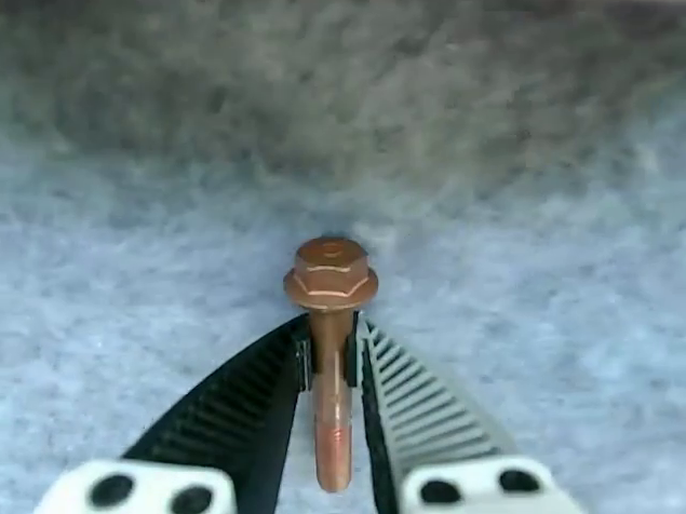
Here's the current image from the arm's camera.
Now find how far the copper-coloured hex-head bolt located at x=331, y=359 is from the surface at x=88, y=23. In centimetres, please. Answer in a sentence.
The actual distance between the surface at x=88, y=23 and the copper-coloured hex-head bolt located at x=331, y=359 is close to 8.2cm.
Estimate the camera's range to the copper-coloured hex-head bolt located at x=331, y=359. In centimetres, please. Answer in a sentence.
The camera is separated from the copper-coloured hex-head bolt located at x=331, y=359 by 11.4cm.
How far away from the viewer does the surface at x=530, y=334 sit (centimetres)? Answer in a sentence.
From the viewpoint of this photo, the surface at x=530, y=334 is 11.3cm away.
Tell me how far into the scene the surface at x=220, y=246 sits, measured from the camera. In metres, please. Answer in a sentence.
The surface at x=220, y=246 sits 0.104m from the camera.
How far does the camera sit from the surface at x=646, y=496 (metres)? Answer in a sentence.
The distance between the lens and the surface at x=646, y=496 is 0.147m.
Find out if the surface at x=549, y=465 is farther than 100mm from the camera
Yes
